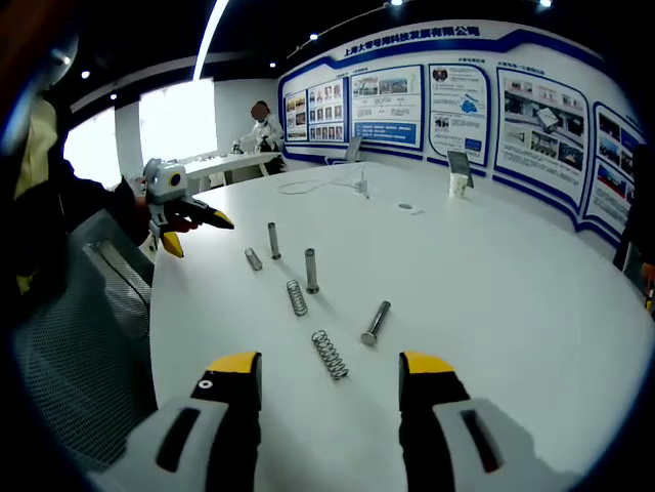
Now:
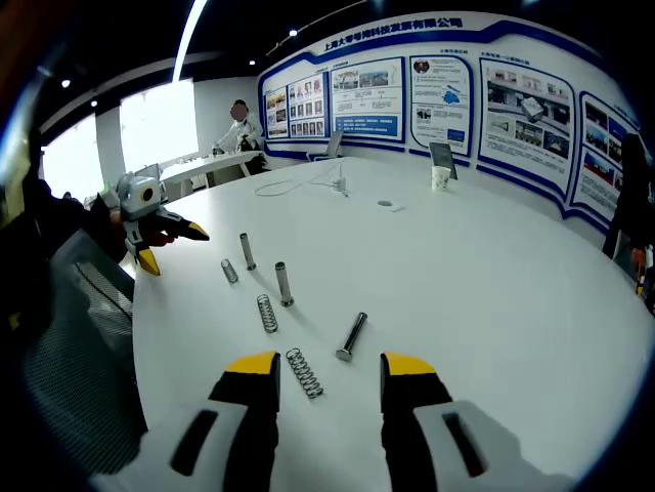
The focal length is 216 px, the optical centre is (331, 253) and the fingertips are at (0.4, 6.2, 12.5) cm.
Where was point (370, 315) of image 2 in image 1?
[392, 304]
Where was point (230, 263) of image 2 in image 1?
[254, 252]
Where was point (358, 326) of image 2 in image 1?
[382, 313]
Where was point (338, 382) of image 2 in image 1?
[362, 366]
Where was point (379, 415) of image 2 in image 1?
[397, 412]
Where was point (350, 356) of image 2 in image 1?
[375, 340]
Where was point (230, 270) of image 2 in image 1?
[255, 258]
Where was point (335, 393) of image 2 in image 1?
[358, 376]
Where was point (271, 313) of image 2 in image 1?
[301, 297]
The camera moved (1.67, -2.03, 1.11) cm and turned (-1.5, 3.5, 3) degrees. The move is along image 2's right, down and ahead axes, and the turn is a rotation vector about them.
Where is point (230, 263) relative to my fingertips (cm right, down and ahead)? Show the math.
In image 1: (254, 252)
Lens distortion: too large to triangulate
Depth ≈ 32.5 cm
Right of the camera ≈ -16.4 cm
Down from the camera ≈ 1.8 cm
From the fingertips = (right, down, depth) - fingertips = (-16.4, 1.8, 32.5) - (0.4, 6.2, 12.5) = (-16.8, -4.4, 20.0) cm
Would the fingertips close on that exact spot? no
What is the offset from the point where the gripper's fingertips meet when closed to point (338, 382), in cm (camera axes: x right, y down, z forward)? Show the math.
In image 1: (362, 366)
Lens distortion: too large to triangulate
Depth ≈ 17.2 cm
Right of the camera ≈ 0.7 cm
Down from the camera ≈ 11.9 cm
From the fingertips = (right, down, depth) - fingertips = (0.7, 11.9, 17.2) - (0.4, 6.2, 12.5) = (0.3, 5.7, 4.7) cm
Would the fingertips close on that exact spot? no
